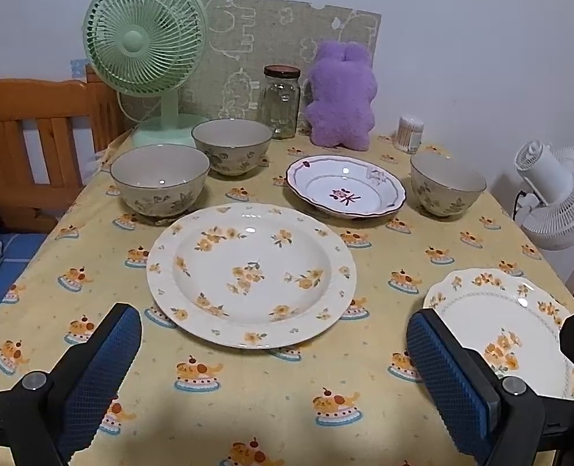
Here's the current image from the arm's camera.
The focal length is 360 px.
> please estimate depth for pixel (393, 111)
Approx. 76.0 cm.
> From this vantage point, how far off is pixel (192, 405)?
Approx. 24.7 cm.
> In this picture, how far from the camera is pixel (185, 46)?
Approx. 46.4 cm.
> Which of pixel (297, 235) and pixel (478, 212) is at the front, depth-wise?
Pixel (297, 235).
